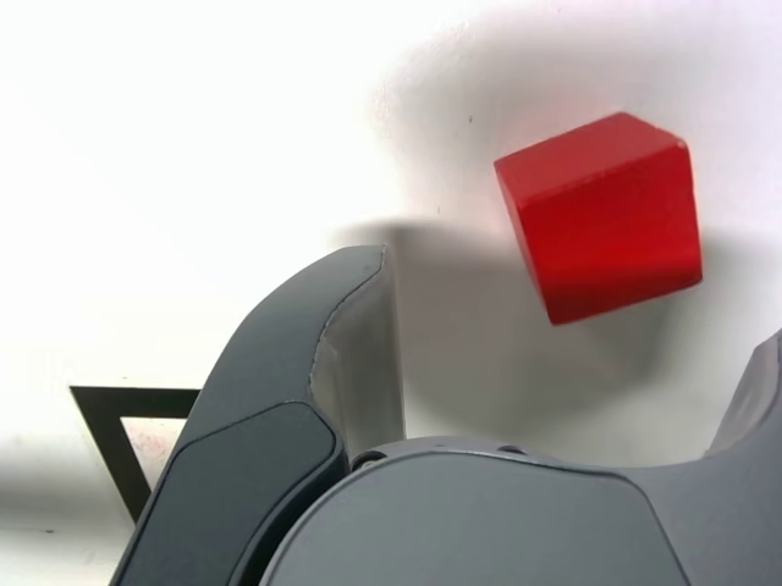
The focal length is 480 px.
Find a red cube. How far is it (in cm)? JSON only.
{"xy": [599, 195], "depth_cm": 11.5}
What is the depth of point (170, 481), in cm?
6.6
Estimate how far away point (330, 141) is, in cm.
15.1
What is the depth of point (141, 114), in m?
0.150
